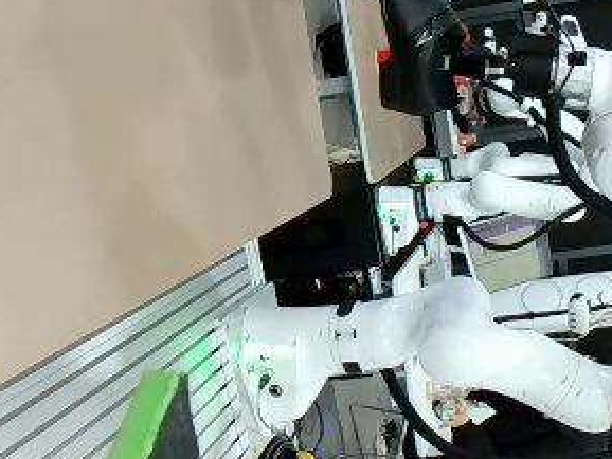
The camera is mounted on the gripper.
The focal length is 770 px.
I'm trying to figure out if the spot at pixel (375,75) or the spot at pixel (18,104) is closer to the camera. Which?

the spot at pixel (18,104)

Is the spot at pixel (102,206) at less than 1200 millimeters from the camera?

yes

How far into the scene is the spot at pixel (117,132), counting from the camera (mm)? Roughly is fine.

691 millimeters

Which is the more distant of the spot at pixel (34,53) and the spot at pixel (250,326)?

the spot at pixel (250,326)

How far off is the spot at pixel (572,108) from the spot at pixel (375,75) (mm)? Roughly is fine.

1428 millimeters

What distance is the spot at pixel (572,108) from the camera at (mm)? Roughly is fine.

984 millimeters

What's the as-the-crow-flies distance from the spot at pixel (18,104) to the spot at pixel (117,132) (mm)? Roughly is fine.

145 millimeters

